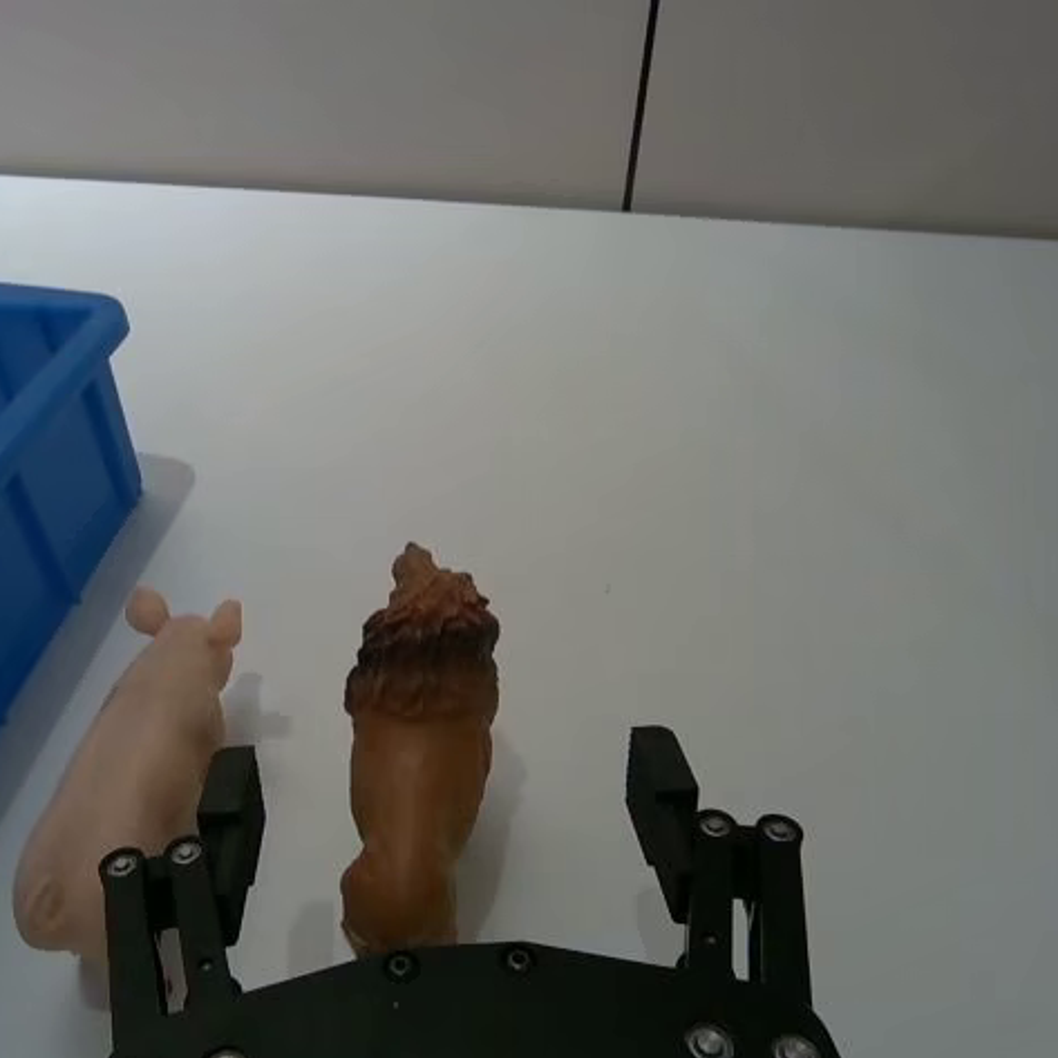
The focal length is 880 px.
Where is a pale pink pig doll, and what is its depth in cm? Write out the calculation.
Pixel: (133, 783)
Edge pixels: (63, 950), (204, 619)
Size in pixels = √((204 - 63)² + (950 - 619)²) = 360 px
True size ≈ 7.9 cm
Depth = focal length × true size / size in pixels = 880 × 7.9 / 360 = 19.3 cm
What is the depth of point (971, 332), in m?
0.40
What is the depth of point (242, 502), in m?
0.32
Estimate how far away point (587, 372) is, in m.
0.38
